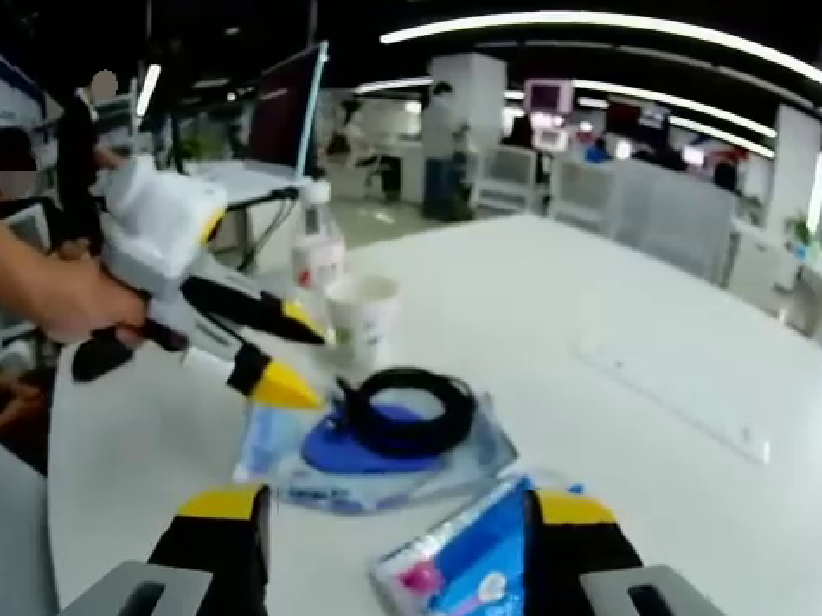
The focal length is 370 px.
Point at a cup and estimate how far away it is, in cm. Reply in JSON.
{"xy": [364, 340], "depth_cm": 35.3}
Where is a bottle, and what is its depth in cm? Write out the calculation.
Location: (317, 244)
Edge pixels: (319, 180), (319, 291)
Size in pixels = 291 - 180 = 111 px
Physical size ≈ 11.9 cm
Distance from the camera = focal length * physical size / size in pixels = 370 * 11.9 / 111 = 39.7 cm
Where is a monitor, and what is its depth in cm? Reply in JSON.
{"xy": [288, 89], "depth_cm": 54.8}
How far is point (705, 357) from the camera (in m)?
0.388
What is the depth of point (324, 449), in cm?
27.5
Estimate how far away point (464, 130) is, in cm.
316.6
